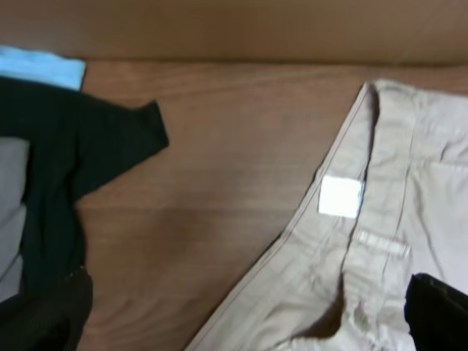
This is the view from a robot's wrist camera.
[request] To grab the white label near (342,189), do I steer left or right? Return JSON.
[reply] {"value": "right"}
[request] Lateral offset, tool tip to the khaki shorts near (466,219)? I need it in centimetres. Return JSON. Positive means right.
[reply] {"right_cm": 22.7}
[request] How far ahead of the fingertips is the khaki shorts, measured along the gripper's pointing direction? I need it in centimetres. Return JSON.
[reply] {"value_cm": 21.7}
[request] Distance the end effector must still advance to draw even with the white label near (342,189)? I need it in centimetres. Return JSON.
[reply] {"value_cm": 23.5}
